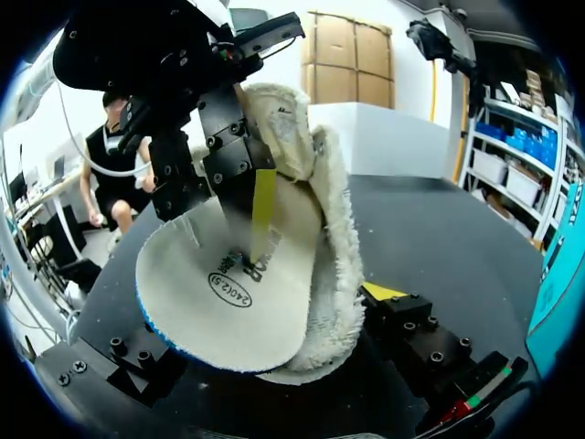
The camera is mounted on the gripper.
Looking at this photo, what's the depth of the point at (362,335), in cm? Maybe 9.8 cm.
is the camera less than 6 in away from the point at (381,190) no
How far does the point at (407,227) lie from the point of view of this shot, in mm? It's about 203 mm away.
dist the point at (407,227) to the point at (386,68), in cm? About 171.5 cm.
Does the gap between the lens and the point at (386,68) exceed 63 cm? yes
